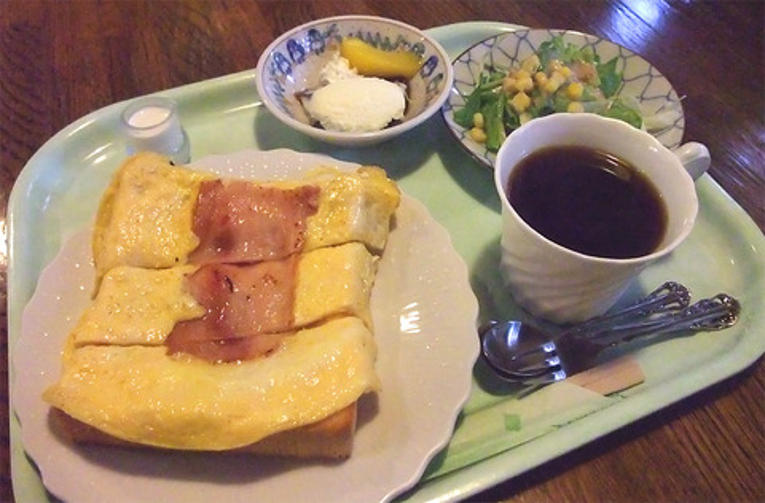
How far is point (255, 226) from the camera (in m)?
0.282
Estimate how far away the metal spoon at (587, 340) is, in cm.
27.5
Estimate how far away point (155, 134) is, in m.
0.345
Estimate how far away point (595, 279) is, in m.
0.271
